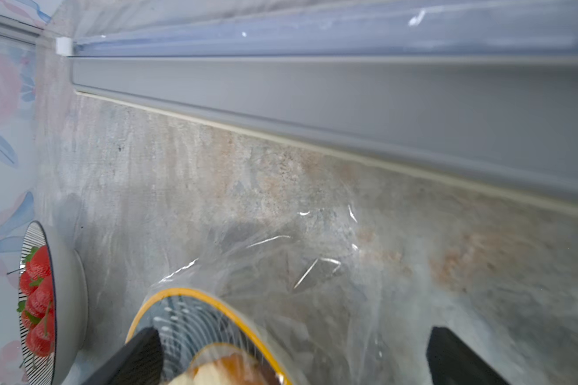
Would a 200 millimeters advance of the TCP along its approach vector fall short of the plastic wrap at <282, 276>?
No.

Which way, and how far, should the hand shift sideways to be centered on the plastic wrap at <282, 276>, in millimeters?
Left by 12 millimeters.

